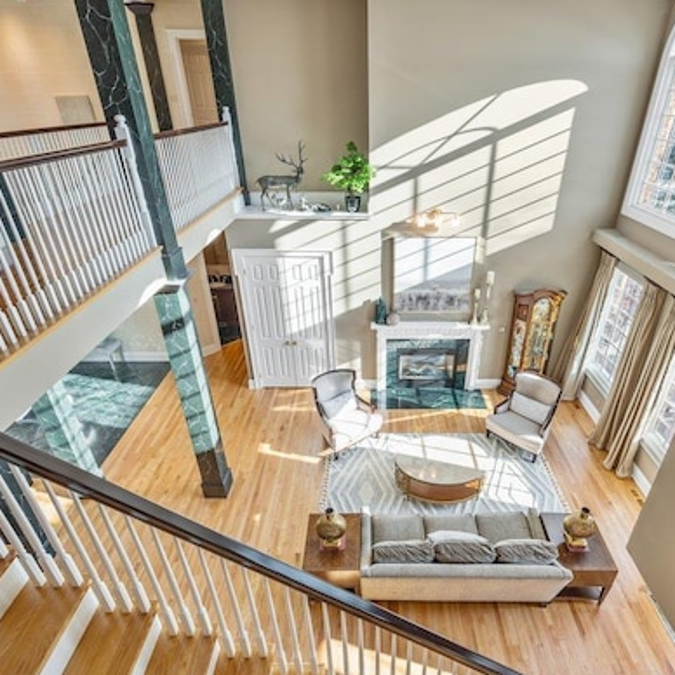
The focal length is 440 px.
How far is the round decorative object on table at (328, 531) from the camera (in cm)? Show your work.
Opposite edges: (330, 507), (330, 549)
True size ≈ 35.8 cm
Size in the image = 549 - 507 = 42 px
Depth = focal length * true size / size in the image = 440 * 35.8 / 42 = 375.0 cm
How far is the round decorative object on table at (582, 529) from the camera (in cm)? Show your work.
Opposite edges: (582, 506), (582, 552)
True size ≈ 38.5 cm
Size in the image = 552 - 506 = 46 px
Depth = focal length * true size / size in the image = 440 * 38.5 / 46 = 368.3 cm
